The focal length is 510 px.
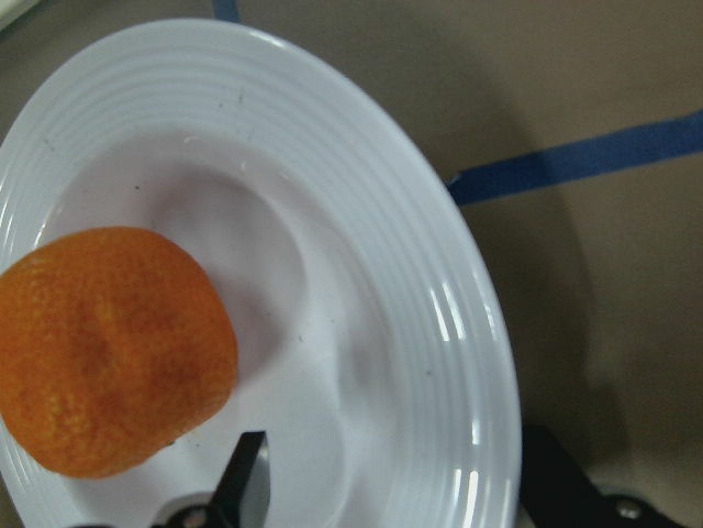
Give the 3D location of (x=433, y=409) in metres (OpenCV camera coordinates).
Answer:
(0.020, 0.037, 0.129)

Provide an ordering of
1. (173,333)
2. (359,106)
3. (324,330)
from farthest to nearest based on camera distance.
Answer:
(324,330) → (173,333) → (359,106)

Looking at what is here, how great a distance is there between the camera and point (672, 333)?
0.419 feet

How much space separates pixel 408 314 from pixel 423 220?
0.080 ft

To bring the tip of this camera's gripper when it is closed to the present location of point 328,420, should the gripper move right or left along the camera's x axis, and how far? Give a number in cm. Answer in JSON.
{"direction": "left", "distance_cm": 2.0}

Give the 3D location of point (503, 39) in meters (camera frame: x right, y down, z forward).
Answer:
(0.041, -0.061, 0.139)

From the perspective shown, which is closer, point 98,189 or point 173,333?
point 173,333

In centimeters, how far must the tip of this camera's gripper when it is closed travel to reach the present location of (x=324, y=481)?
2.7

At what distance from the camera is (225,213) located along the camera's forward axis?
17.1 centimetres

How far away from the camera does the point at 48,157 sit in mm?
182

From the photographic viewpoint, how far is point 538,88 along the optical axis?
136mm

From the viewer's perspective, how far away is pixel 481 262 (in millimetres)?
114

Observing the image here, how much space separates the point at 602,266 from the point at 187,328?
11.5 cm

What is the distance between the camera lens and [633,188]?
0.128 metres

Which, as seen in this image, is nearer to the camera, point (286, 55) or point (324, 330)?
point (286, 55)

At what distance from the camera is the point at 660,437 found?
0.131 meters

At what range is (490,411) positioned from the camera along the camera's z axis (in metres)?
0.119

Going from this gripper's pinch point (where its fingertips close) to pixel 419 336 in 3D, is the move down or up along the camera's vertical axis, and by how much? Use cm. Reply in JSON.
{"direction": "up", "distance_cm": 4.0}

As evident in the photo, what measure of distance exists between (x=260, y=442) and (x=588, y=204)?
109mm

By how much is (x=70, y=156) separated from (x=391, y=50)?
11.7 centimetres

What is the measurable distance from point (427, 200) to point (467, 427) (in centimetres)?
5.5

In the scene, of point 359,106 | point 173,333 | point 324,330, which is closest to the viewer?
point 359,106

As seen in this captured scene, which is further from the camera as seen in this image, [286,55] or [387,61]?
[387,61]

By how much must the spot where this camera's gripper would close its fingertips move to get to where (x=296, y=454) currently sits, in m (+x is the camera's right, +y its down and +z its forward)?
(-0.032, 0.008, 0.016)

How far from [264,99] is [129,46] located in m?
0.053

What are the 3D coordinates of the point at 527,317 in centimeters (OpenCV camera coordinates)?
(4.9, 1.5, 14.3)

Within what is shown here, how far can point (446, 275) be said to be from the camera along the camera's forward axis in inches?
4.67
